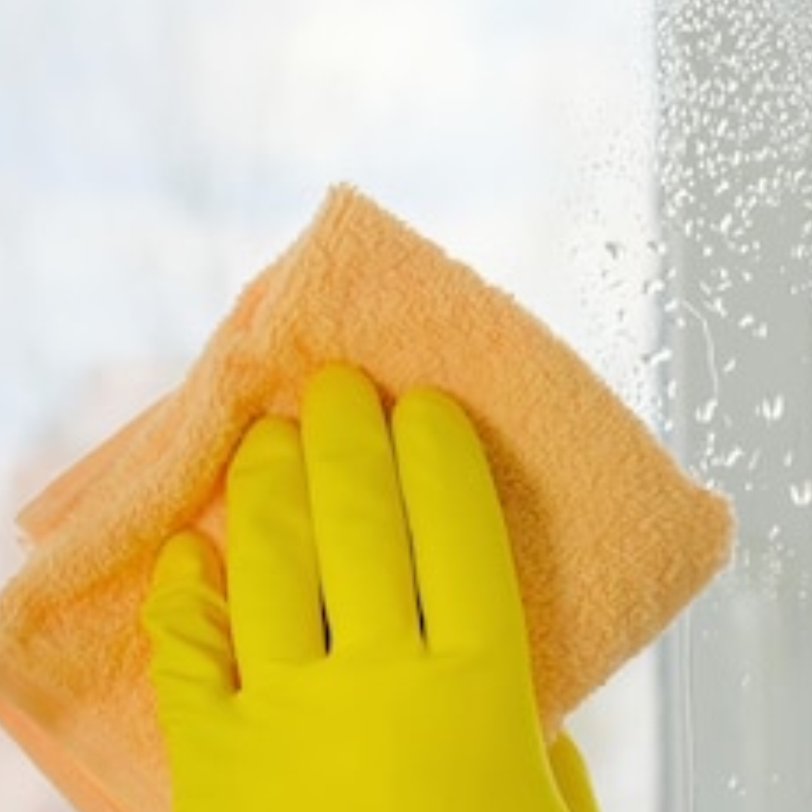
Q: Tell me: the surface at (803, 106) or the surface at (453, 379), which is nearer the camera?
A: the surface at (453, 379)
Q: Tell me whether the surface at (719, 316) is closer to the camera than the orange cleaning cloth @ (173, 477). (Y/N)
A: N
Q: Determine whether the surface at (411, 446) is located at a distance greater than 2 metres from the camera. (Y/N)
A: N
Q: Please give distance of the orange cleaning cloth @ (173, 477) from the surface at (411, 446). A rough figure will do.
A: around 0.06 metres
